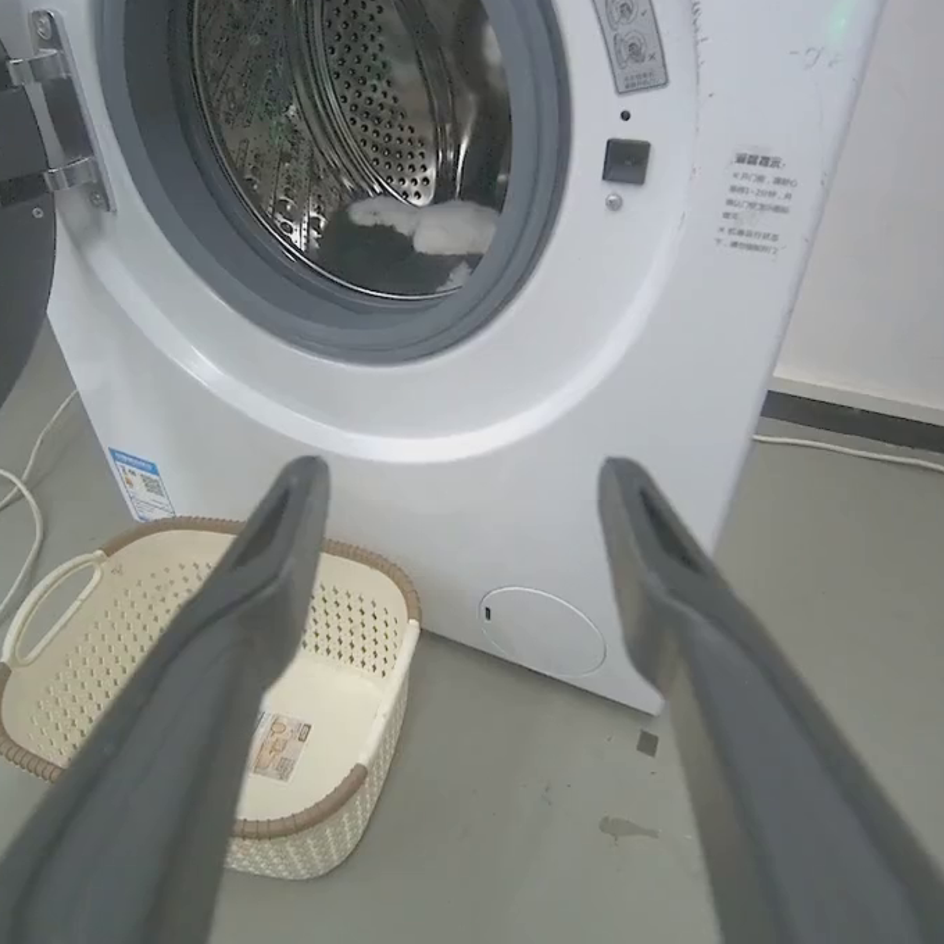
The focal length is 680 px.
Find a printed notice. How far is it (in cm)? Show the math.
Pixel: (758, 182)
Opposite edges: (745, 252), (770, 152)
Size in pixels = √((770 − 745)² + (252 − 152)²) = 103 px
Physical size ≈ 4.7 cm
Depth = focal length × physical size / size in pixels = 680 × 4.7 / 103 = 31.0 cm
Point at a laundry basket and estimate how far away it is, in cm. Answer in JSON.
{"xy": [332, 703], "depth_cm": 63.4}
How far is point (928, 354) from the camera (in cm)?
83.0
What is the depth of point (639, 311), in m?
0.391
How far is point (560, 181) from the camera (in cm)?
38.5
